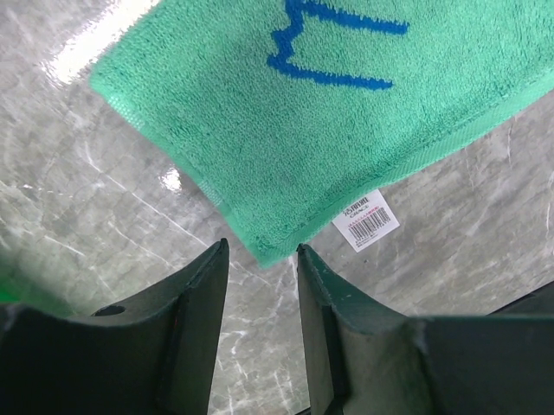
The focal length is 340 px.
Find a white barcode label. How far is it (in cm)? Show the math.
Position in the image: (368, 220)
Opposite edges: (344, 235), (388, 206)
Span in the image = sqrt((388 - 344)^2 + (235 - 206)^2) = 53 px
Physical span: about 2.9 cm
Depth = focal length * physical span / span in the image = 340 * 2.9 / 53 = 18.6 cm
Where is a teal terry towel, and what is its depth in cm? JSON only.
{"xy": [295, 107], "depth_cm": 14.7}
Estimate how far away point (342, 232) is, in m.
0.195
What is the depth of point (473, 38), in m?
0.142
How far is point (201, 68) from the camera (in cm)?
13.3
